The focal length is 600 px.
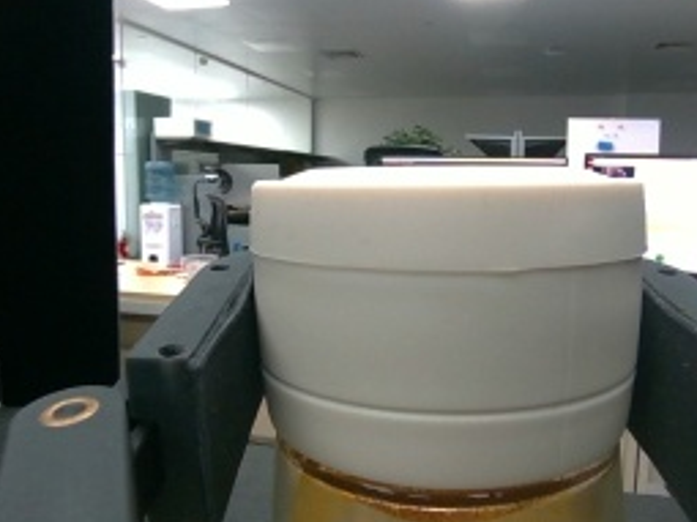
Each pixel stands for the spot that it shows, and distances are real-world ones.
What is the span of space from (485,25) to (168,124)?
2493mm

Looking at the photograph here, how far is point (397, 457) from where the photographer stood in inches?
2.81

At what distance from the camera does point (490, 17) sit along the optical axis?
414.7 cm

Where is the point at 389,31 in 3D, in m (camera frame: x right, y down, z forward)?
(0.317, -1.750, 4.480)

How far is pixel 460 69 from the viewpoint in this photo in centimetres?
509.2

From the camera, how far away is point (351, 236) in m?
0.069

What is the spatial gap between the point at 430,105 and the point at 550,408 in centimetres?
579.7

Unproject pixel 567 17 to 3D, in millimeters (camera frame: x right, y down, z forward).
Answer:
(1546, -1719, 4065)

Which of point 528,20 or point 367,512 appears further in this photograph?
point 528,20

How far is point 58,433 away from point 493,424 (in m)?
0.048

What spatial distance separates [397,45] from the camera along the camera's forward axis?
4.732 m

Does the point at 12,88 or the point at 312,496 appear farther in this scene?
the point at 12,88

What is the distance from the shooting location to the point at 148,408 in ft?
0.237

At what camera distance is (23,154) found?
1.257m

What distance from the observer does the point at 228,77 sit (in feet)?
16.891

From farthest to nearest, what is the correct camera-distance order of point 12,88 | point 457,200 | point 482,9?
point 482,9 > point 12,88 > point 457,200

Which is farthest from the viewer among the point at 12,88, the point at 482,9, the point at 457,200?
the point at 482,9

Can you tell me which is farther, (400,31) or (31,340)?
(400,31)

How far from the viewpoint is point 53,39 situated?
1.251m

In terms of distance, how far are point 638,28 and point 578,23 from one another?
436 mm

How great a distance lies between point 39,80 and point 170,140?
325.7 centimetres

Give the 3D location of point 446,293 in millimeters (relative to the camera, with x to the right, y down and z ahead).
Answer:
(11, 4, 67)
